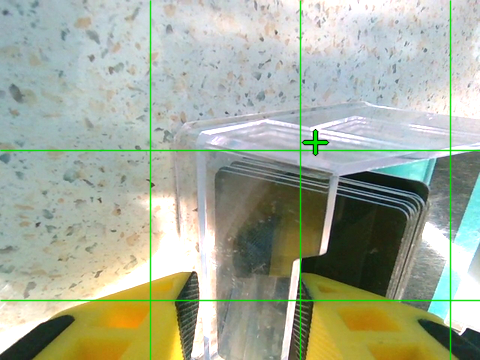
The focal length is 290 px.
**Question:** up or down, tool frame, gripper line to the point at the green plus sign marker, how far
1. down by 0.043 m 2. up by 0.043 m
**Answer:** 2

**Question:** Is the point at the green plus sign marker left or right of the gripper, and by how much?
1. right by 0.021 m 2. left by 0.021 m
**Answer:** 1

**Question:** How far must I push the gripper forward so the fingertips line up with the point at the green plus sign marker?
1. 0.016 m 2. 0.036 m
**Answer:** 1

